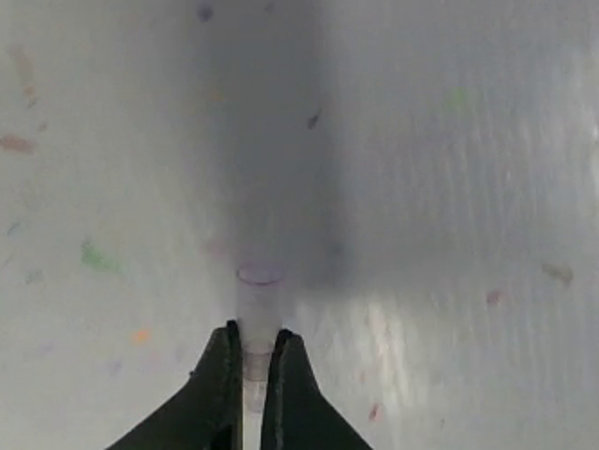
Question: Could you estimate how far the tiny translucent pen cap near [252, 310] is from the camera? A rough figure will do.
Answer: 16 cm

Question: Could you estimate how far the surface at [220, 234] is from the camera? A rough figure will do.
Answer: 16 cm

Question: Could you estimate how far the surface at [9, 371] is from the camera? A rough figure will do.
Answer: 18 cm

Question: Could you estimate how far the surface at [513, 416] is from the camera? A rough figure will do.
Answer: 16 cm

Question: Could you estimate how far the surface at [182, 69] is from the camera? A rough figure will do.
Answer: 15 cm

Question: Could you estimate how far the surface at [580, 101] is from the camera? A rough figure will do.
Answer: 14 cm

